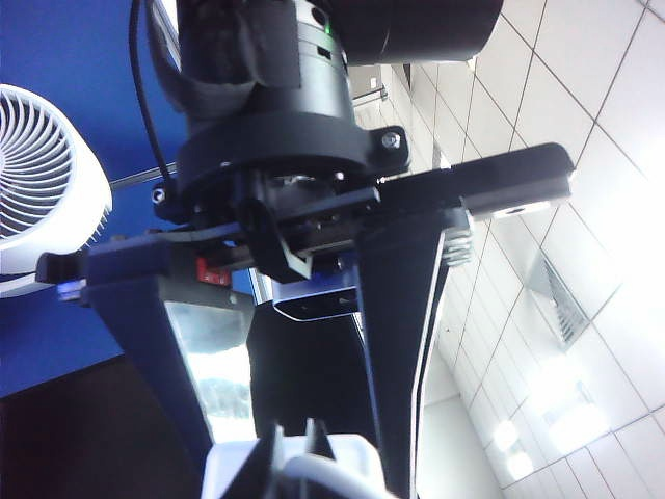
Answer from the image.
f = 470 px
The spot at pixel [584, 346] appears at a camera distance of 271 cm.
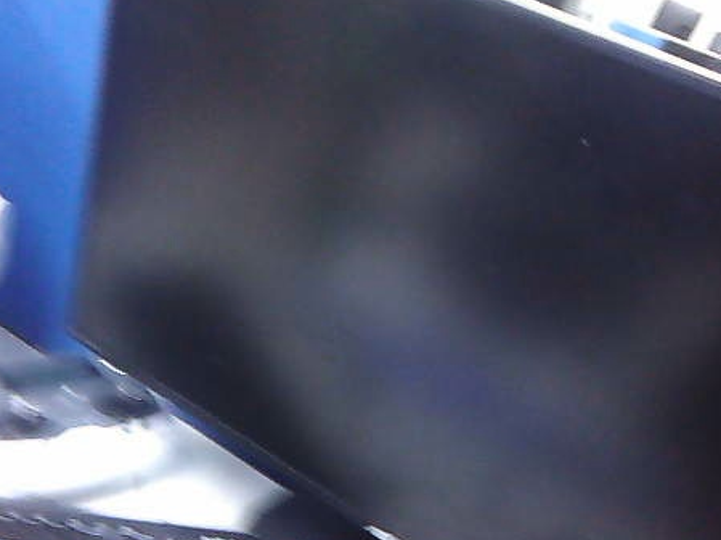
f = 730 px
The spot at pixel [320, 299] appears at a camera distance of 47 cm.
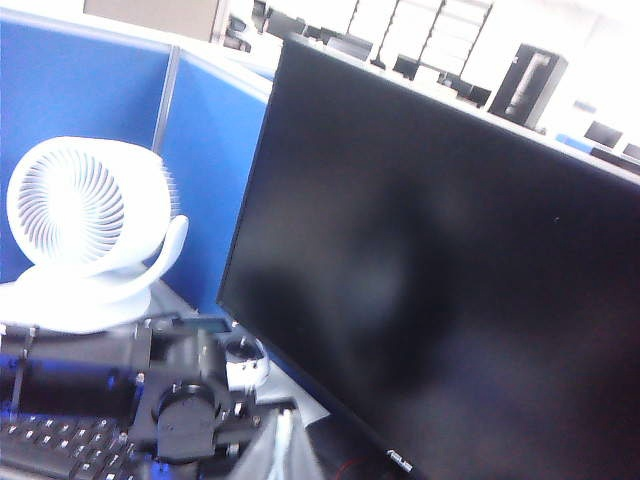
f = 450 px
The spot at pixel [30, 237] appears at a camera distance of 64 cm.
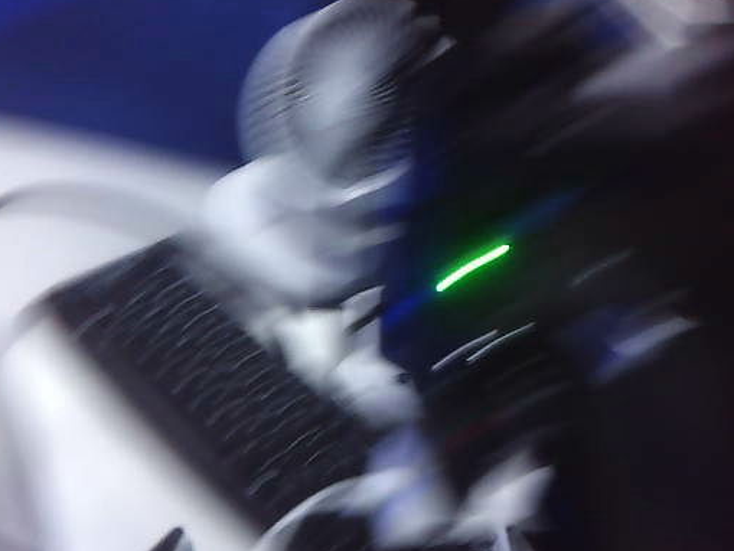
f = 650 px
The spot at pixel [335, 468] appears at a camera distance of 57 cm.
